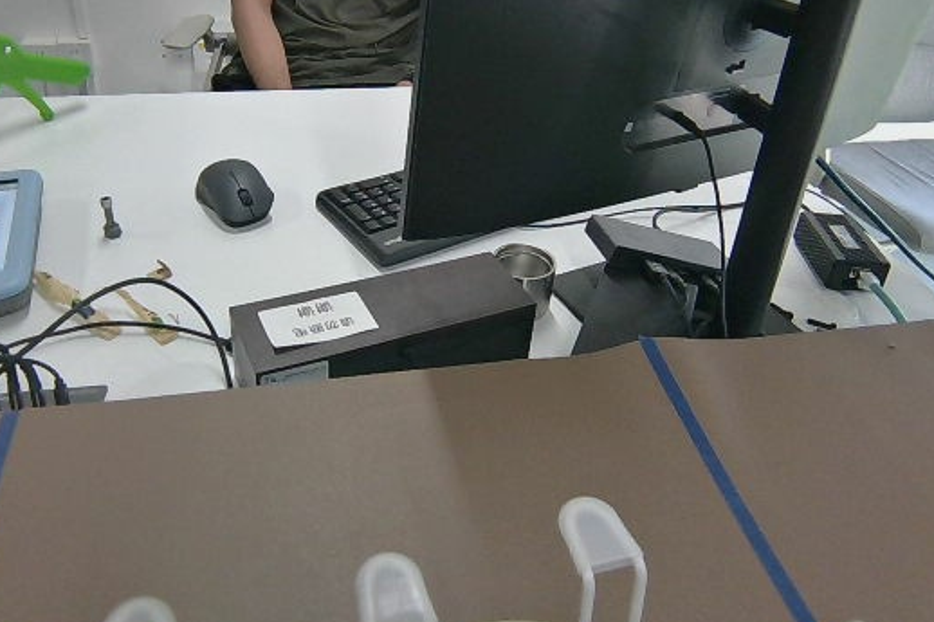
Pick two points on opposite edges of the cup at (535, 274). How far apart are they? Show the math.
Actual size: about 5.8 cm
Opposite edges: (514, 243), (550, 296)
Size in pixels = sqrt((550 - 514)^2 + (296 - 243)^2) = 64 px
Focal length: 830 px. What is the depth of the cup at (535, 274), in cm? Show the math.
Depth = focal length * actual size / size in pixels = 830 * 5.8 / 64 = 75.2 cm
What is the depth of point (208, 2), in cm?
223.7
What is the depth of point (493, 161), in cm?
58.5
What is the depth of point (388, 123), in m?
1.068
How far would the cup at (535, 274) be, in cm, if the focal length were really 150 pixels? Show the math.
Depth = focal length * actual size / size in pixels = 150 * 5.8 / 64 = 13.6 cm
